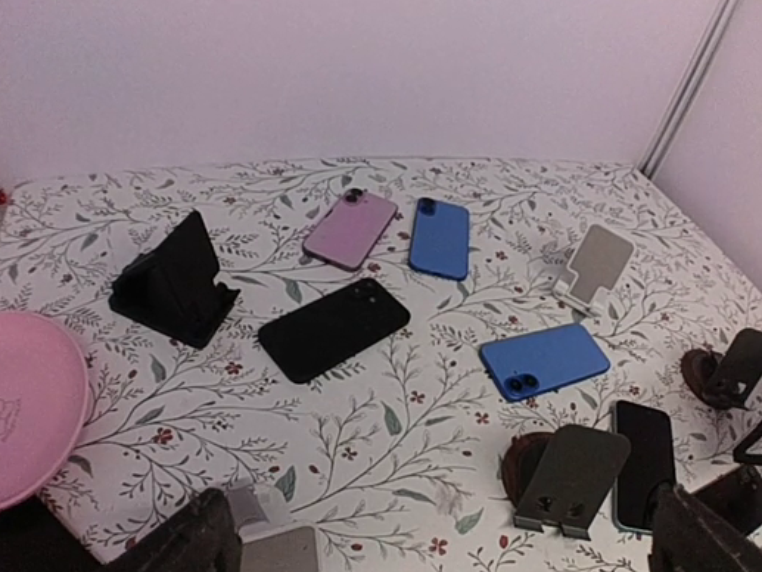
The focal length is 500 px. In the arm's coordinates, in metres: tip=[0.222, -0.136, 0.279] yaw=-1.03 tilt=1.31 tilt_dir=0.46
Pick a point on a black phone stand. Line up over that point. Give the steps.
Black phone stand: at (167, 291)
Spot straight below the gripper: below the image
Error right in the image ≈ -0.174 m
Error up in the image ≈ 0.231 m
Image right, in the arm's axes = (cos(yaw), sin(yaw)) = (cos(-1.03), sin(-1.03)) = (0.515, -0.857)
Image up, in the arm's axes = (-sin(yaw), cos(yaw)) = (0.857, 0.515)
Move = error right × image right + error up × image up = -0.174 × (0.515, -0.857) + 0.231 × (0.857, 0.515) = (0.108, 0.268) m
New position = tip + move = (0.222, -0.136) + (0.108, 0.268) = (0.330, 0.132) m
Distance to move = √(0.108² + 0.268²) = 0.289 m
Lined up before the move (within 0.02 m)? 0.289 ≥ 0.02, so no
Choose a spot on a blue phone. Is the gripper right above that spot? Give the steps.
Blue phone: at (529, 364)
Spot straight below the gripper: below the image
Error right in the image ≈ 0.169 m
Error up in the image ≈ 0.278 m
Image right, in the arm's axes = (cos(yaw), sin(yaw)) = (cos(-1.03), sin(-1.03)) = (0.515, -0.857)
Image up, in the arm's axes = (-sin(yaw), cos(yaw)) = (0.857, 0.515)
Move = error right × image right + error up × image up = 0.169 × (0.515, -0.857) + 0.278 × (0.857, 0.515) = (0.325, -0.002) m
New position = tip + move = (0.222, -0.136) + (0.325, -0.002) = (0.547, -0.138) m
Distance to move = √(0.325² + (-0.002)²) = 0.325 m
Lined up (within 0.02 m)? 0.325 ≥ 0.02, so no
